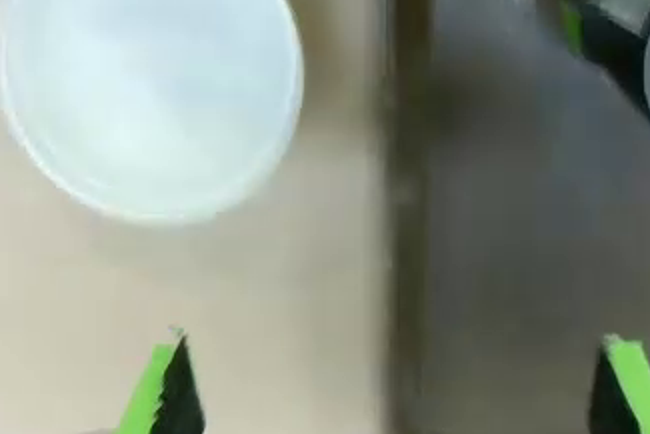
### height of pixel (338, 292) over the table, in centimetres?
0.0 centimetres.

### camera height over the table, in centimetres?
28.1 centimetres.

